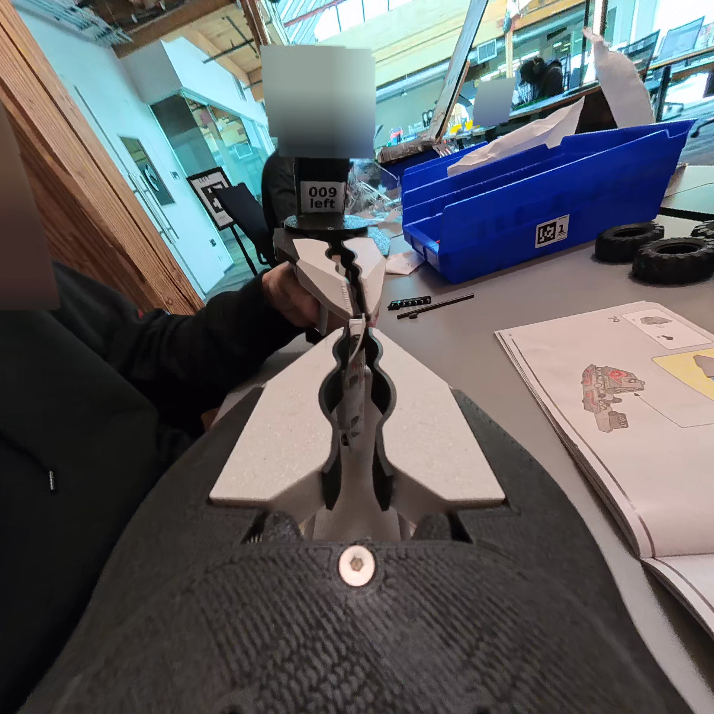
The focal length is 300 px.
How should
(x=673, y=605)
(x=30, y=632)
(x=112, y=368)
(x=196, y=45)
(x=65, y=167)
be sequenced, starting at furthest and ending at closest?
(x=196, y=45) > (x=65, y=167) > (x=112, y=368) > (x=30, y=632) > (x=673, y=605)

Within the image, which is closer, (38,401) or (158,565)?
(158,565)

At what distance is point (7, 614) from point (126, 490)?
8.3 centimetres

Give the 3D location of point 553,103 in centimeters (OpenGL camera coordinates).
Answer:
(155.3, 200.2, -236.3)

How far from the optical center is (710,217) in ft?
1.165

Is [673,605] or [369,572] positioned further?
[673,605]

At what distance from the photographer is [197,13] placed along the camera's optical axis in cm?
362.8

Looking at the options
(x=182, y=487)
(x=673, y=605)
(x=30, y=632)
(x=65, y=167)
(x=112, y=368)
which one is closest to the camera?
(x=182, y=487)

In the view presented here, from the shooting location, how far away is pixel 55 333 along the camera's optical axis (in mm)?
263

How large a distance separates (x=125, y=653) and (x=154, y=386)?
0.368 metres

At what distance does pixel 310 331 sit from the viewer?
31.3 cm

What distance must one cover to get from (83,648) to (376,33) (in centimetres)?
680.1

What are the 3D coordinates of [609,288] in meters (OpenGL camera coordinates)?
(0.248, 0.067, -0.294)

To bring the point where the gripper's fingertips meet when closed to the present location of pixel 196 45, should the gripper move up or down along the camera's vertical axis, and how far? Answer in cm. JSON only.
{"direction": "up", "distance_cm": 451.6}

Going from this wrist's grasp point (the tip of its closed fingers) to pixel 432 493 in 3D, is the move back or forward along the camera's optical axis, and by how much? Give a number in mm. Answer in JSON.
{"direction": "back", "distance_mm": 88}

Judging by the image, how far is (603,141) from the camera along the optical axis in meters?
0.428

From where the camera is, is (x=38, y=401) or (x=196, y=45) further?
(x=196, y=45)

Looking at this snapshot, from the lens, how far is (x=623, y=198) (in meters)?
0.360

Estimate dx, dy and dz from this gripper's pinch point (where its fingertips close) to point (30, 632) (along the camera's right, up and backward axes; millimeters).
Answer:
(-182, -168, -14)

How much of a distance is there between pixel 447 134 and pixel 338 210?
5.052m

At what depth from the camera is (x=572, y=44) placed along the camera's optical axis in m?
3.726

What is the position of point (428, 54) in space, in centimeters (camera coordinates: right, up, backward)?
(113.0, 475.5, -470.2)

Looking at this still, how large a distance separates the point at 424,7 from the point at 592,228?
6484mm

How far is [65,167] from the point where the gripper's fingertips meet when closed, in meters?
0.807

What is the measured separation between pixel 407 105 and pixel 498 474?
6.539 meters

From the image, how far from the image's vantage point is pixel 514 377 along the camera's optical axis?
0.239m

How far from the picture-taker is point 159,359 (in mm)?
351
